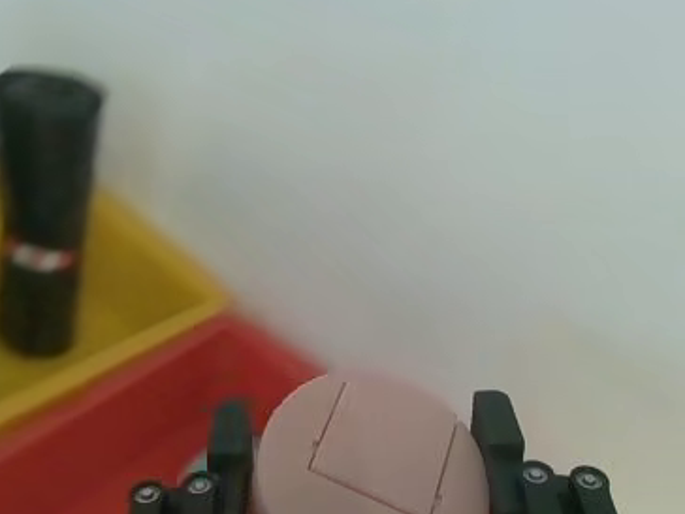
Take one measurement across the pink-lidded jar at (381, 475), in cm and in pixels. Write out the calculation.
Actual size ≈ 4.4 cm
Endpoints: (252, 490), (482, 464)
Apparent size = √((482 - 252)² + (490 - 464)²) = 231 px
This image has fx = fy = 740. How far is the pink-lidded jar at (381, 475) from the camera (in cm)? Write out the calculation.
Depth = focal length × actual size / apparent size = 740 × 4.4 / 231 = 14.1 cm
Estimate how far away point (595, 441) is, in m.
0.326
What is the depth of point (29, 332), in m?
0.396
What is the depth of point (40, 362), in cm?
40.9
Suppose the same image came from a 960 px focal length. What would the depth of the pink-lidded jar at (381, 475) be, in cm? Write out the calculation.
Depth = focal length × actual size / apparent size = 960 × 4.4 / 231 = 18.3 cm
